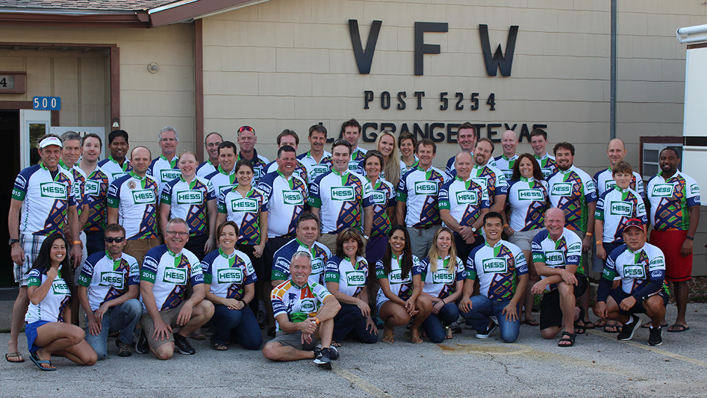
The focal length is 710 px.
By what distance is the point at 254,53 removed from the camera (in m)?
8.65

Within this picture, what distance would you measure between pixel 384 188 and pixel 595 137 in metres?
3.83

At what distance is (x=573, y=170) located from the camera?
755 centimetres

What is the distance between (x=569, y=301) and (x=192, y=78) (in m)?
5.00

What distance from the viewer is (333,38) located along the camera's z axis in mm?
8906

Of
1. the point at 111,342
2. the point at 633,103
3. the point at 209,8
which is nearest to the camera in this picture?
the point at 111,342

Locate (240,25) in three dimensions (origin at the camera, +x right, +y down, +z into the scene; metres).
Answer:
(-1.36, -2.09, 8.61)

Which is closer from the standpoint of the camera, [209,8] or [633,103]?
[209,8]

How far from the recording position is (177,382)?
16.8 ft

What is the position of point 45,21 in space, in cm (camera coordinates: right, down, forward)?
(-336, -194, 780)

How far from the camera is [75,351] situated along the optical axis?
5.47 metres

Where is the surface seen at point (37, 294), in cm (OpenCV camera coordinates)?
(-241, 73, 545)

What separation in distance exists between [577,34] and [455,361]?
563 centimetres

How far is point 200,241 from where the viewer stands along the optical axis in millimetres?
6898

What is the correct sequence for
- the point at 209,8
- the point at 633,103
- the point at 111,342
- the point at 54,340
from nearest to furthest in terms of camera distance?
the point at 54,340
the point at 111,342
the point at 209,8
the point at 633,103

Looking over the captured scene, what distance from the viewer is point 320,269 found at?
21.4 feet

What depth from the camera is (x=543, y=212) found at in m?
7.39

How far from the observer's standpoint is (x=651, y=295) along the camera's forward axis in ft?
21.2

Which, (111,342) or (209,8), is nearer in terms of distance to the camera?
(111,342)

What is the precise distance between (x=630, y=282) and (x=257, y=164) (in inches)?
157

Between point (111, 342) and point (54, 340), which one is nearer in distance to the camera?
point (54, 340)

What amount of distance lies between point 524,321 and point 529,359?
1.53 meters

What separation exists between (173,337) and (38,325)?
3.65 ft
